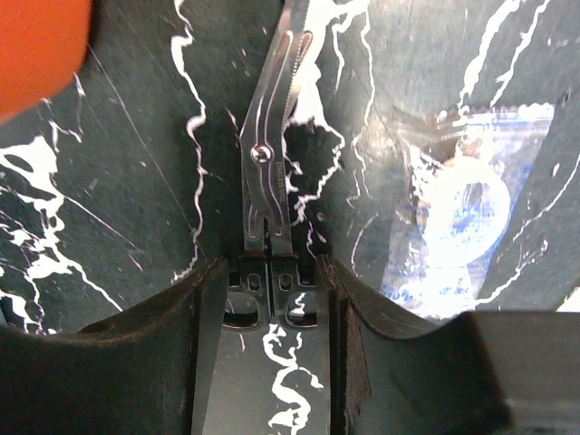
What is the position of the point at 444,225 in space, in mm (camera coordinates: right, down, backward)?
(55, 2, -128)

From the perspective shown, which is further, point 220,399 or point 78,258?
point 220,399

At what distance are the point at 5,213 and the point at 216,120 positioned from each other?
9.4 cm

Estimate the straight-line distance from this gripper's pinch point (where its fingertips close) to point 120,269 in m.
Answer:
0.066

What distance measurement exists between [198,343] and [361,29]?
3.95 inches

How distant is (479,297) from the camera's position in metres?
0.164

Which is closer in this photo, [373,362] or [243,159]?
[373,362]

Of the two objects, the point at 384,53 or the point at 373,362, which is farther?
the point at 384,53

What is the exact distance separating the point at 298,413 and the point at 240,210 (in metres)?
0.151

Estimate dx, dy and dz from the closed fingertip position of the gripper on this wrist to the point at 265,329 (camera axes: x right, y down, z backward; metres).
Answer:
(-0.004, 0.037, -0.026)

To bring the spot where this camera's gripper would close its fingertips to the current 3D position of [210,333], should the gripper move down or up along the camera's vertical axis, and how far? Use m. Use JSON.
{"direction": "down", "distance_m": 0.020}

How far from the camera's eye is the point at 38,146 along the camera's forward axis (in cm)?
12.2

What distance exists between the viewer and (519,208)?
0.137m

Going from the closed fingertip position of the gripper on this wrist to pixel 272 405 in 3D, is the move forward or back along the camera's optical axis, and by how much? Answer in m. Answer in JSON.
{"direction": "forward", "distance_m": 0.066}

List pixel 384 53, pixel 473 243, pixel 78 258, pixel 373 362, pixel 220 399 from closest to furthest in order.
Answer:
1. pixel 373 362
2. pixel 384 53
3. pixel 473 243
4. pixel 78 258
5. pixel 220 399

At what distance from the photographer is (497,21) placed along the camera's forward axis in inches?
4.00

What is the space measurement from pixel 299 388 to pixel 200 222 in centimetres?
12.2

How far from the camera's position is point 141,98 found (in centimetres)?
11.4

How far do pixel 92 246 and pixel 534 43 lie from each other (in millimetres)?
172

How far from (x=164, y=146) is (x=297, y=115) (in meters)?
0.047

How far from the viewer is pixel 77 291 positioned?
0.528 ft

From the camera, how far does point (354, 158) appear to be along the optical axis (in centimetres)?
12.5

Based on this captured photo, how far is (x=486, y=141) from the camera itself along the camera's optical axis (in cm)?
11.8

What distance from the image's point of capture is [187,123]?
11.8 cm

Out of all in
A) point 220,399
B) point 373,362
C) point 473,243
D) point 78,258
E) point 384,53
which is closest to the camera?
point 373,362

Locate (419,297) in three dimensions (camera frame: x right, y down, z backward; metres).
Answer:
(0.054, 0.032, -0.150)

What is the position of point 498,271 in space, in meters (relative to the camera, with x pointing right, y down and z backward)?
(0.091, 0.022, -0.155)
